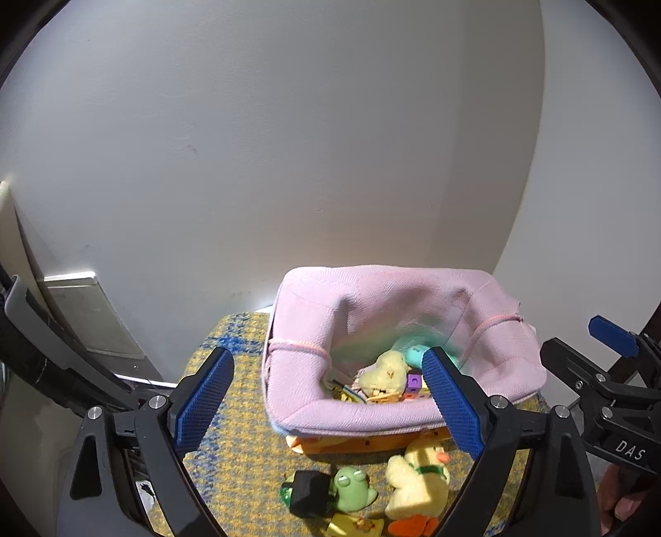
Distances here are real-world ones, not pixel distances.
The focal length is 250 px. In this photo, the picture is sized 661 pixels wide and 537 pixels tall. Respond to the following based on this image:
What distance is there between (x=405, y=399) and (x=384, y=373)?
0.167 feet

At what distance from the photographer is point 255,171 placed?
0.337 m

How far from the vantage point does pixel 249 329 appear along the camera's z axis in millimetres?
432

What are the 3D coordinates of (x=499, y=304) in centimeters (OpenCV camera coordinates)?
(22.4, 3.2, 27.5)

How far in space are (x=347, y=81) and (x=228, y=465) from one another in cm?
52.9

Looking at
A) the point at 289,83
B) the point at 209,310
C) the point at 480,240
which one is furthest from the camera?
the point at 209,310

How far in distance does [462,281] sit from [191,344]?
0.625 metres

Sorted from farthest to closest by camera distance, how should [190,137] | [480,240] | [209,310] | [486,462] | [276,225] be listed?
1. [209,310]
2. [480,240]
3. [276,225]
4. [190,137]
5. [486,462]

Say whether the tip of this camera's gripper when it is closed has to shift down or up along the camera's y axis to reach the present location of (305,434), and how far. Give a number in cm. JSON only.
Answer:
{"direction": "down", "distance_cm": 9.5}

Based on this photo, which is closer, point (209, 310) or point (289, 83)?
point (289, 83)

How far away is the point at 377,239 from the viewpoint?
425mm

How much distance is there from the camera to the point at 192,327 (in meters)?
0.537

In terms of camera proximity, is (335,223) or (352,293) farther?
(335,223)

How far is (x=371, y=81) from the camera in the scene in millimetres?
259

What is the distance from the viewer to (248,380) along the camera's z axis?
0.354 m

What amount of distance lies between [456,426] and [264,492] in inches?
11.34

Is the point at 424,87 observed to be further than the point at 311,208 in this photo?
No

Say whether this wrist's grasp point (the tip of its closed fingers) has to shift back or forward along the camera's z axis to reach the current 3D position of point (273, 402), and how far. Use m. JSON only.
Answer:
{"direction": "forward", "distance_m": 0.062}

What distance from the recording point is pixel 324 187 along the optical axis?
1.187 feet

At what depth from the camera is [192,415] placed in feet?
0.217

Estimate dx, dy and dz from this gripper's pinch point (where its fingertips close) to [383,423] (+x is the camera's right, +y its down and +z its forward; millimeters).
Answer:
(45, 81, 48)

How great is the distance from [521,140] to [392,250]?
1.098 feet

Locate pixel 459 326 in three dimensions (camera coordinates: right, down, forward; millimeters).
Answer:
(189, 66, 325)

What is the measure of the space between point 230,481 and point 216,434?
0.234ft

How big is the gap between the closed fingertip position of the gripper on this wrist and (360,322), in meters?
0.189

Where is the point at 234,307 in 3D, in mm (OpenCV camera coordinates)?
(-195, 58, 503)

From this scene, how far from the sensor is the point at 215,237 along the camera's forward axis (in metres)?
0.399
